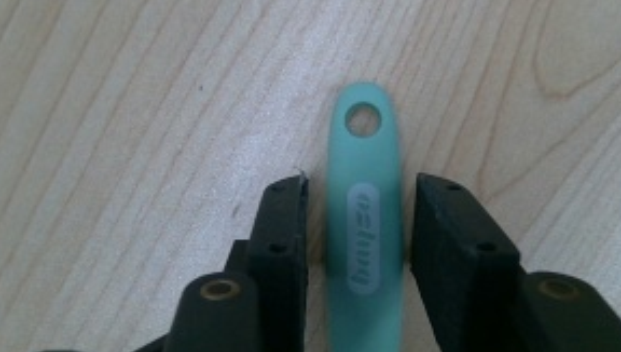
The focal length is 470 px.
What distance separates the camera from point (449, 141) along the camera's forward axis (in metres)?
0.110

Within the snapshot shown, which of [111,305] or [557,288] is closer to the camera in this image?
[557,288]

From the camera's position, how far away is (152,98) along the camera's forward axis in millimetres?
115

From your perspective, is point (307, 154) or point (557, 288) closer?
point (557, 288)

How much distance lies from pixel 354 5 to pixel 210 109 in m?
0.042

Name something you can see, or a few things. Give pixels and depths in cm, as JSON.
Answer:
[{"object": "teal handle", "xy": [363, 286], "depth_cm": 8.9}, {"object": "wooden table", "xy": [74, 59], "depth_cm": 11.6}]

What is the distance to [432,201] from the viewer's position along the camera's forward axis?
8.4 cm

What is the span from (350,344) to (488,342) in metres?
0.027

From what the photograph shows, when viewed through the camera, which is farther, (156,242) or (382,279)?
(156,242)

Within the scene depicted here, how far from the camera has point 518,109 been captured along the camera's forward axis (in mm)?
109

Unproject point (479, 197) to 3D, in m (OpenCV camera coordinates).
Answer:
(0.040, 0.005, 0.110)

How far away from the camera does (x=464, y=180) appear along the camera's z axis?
0.361 ft

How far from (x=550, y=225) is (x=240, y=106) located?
3.09 inches

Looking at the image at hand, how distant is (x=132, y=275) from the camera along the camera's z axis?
11.6 centimetres

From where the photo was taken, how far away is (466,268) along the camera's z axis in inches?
2.79

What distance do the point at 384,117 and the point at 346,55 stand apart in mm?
18

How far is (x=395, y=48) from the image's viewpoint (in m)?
0.110

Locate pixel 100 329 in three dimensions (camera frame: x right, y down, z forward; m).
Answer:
(-0.053, 0.039, 0.117)
